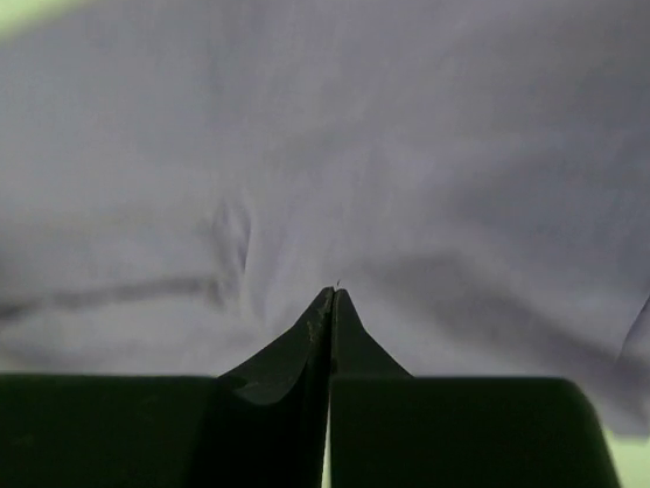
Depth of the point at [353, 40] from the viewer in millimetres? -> Approximately 171 mm.
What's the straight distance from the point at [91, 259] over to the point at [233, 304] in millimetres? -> Approximately 98 mm.
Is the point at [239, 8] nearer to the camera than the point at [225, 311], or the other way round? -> The point at [239, 8].
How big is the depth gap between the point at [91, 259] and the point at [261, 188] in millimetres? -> Approximately 73 mm.
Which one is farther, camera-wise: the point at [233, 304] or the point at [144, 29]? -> The point at [233, 304].
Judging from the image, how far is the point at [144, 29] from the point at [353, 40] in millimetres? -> Approximately 91 mm.
